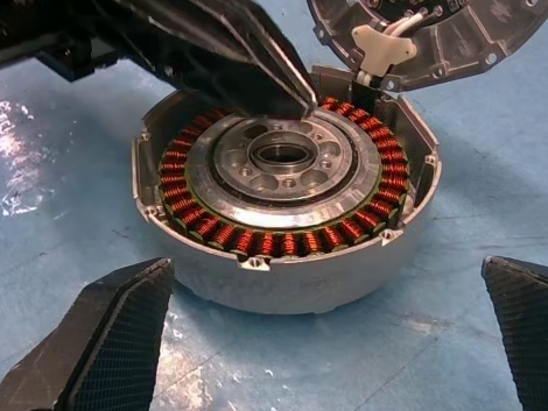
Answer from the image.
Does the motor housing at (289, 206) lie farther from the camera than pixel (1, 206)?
No

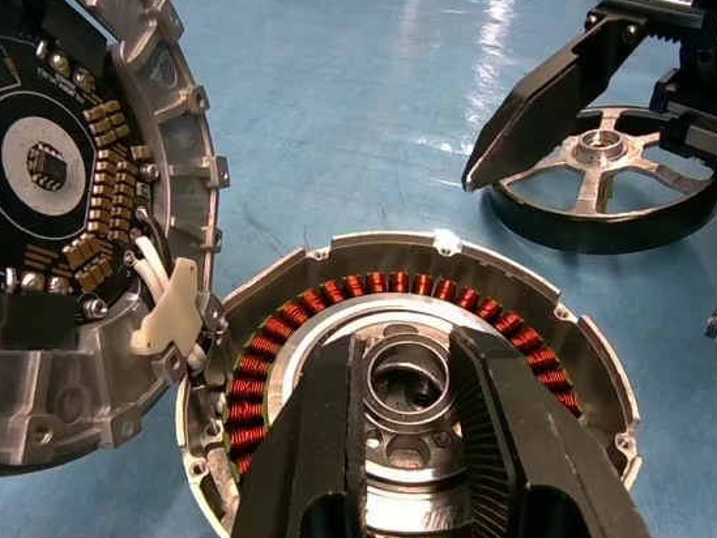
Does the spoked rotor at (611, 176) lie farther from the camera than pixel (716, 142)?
Yes

